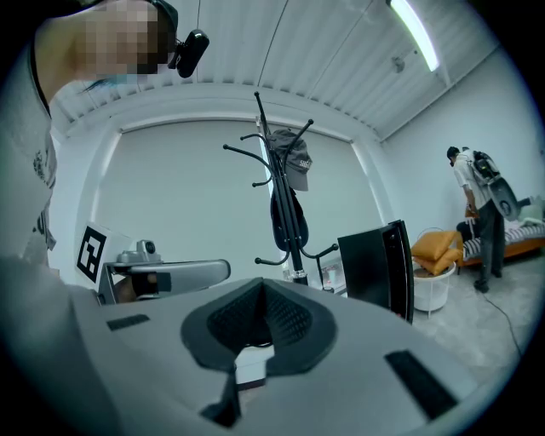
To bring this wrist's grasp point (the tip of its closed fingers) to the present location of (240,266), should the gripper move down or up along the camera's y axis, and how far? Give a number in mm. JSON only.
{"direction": "down", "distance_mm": 322}

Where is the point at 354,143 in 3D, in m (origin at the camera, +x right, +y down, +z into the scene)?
(1.578, -1.347, 1.891)

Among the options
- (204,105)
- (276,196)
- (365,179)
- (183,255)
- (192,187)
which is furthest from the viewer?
(365,179)

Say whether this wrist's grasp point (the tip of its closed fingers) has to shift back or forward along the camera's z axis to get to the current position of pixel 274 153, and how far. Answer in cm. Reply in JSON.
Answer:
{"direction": "forward", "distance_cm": 38.3}

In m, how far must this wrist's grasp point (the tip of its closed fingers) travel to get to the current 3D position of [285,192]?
0.393

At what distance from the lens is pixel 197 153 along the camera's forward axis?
3.503 feet

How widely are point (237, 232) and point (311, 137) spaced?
1634 mm

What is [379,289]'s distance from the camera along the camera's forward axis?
0.601 meters

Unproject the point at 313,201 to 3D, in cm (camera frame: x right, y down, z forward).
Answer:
(47.9, -16.9, 129.3)

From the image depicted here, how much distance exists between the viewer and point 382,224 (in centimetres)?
159.4

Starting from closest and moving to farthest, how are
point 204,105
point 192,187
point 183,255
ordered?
1. point 183,255
2. point 192,187
3. point 204,105

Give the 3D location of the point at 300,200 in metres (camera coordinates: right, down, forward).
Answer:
(0.319, -0.168, 1.239)

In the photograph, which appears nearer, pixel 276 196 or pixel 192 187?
pixel 276 196

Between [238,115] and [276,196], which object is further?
[238,115]

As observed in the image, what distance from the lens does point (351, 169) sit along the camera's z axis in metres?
1.693

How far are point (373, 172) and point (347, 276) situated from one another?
1818 millimetres

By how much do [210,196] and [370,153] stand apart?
243.8 cm

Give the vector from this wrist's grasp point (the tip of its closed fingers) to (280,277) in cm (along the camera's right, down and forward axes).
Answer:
(11.4, 44.5, 90.9)

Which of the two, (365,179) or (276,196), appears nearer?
(276,196)

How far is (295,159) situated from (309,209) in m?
0.849

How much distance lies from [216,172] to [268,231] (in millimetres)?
697

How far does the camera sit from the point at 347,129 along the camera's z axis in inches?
69.72

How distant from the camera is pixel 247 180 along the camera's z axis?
3.739 ft

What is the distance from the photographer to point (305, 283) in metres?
0.388

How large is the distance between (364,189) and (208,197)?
2.080m

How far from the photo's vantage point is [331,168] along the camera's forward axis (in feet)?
5.066

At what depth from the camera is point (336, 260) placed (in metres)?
1.199
